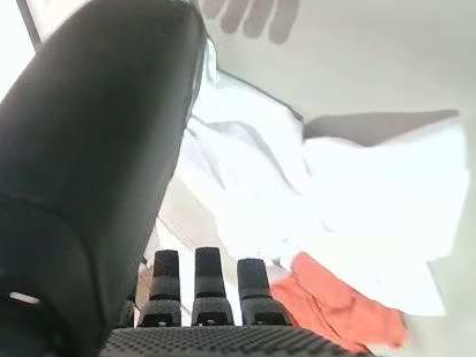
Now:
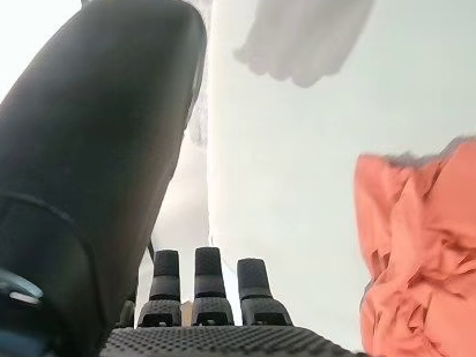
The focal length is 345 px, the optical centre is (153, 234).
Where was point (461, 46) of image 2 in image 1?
[271, 78]
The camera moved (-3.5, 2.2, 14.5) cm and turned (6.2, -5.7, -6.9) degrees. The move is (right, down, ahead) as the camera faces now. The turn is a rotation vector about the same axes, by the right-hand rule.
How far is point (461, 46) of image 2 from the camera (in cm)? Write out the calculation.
In image 1: (271, 78)
Lens distortion: small
Corrected for the turn = (271, 78) rotated by (-6.2, 5.7, 6.9) degrees = (321, 133)
Disparity in x = 321 − 461 = -140 px
Pixels from centre = 321 − 153 = 168 px
Depth = (focal length × move right − pixels from centre × move ahead) ÷ disparity = (345 × (-3.5) − 168 × 14.5) ÷ (-140) = (-1207.5 − 2436) ÷ (-140) = -3643.5 ÷ (-140) = 26.0 cm
